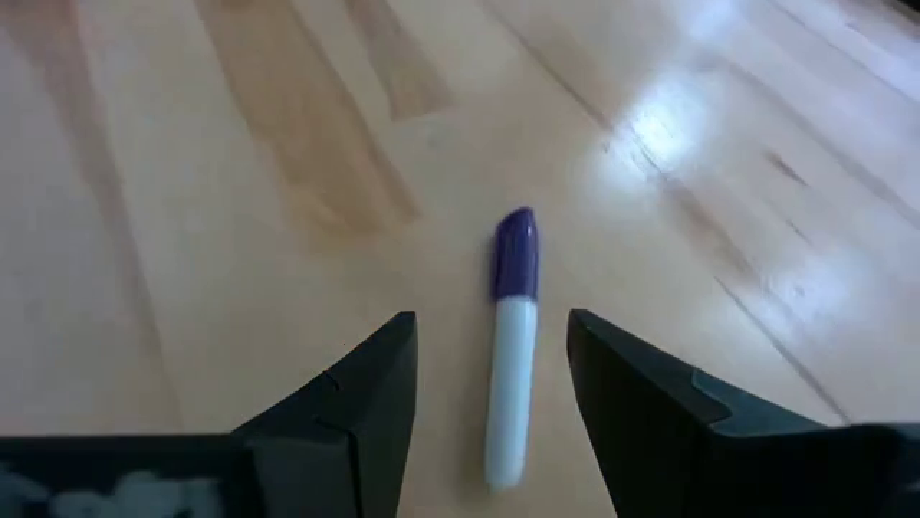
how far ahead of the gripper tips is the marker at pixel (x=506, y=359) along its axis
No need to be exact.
2 centimeters from the fingertips.

